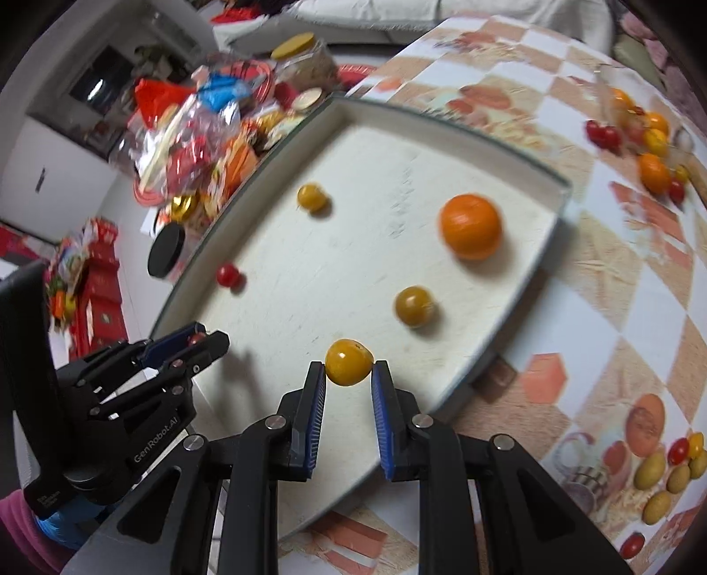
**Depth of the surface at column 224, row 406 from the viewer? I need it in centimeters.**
19.5 centimeters

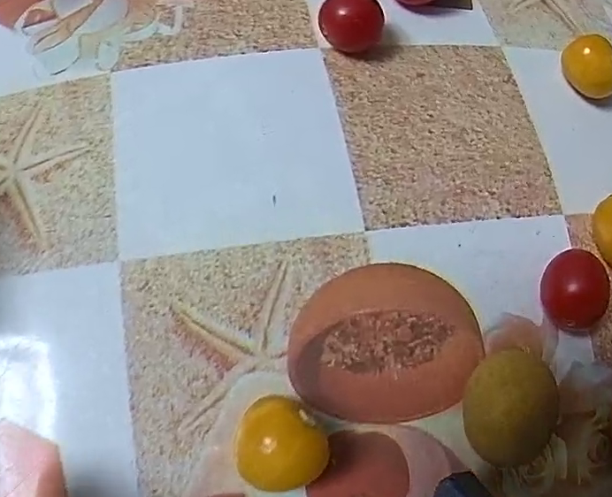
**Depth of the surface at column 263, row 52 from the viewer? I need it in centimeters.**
16.4 centimeters

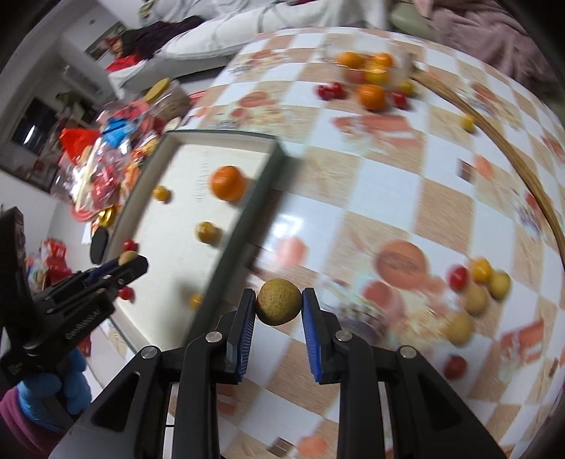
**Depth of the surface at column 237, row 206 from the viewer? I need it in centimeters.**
23.2 centimeters

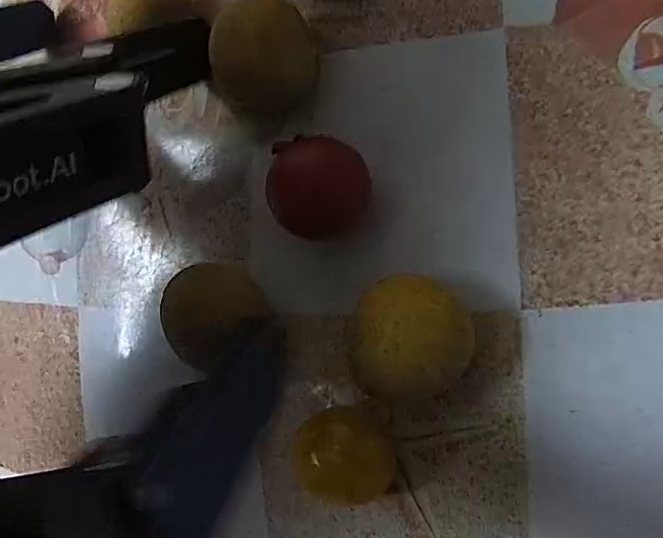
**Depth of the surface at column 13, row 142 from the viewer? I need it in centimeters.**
8.9 centimeters

